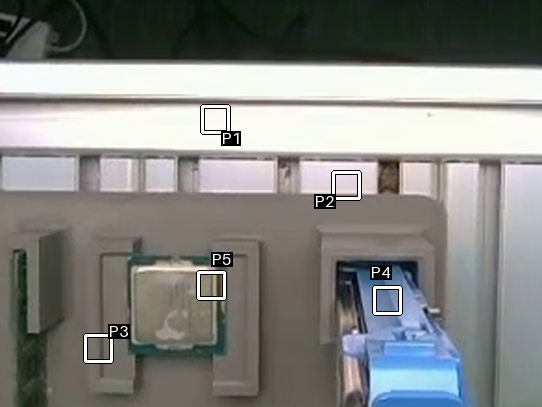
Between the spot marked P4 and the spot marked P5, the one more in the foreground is the spot marked P4.
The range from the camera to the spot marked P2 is 11in.
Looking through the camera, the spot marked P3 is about 11in away.
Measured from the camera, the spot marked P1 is 11in away.
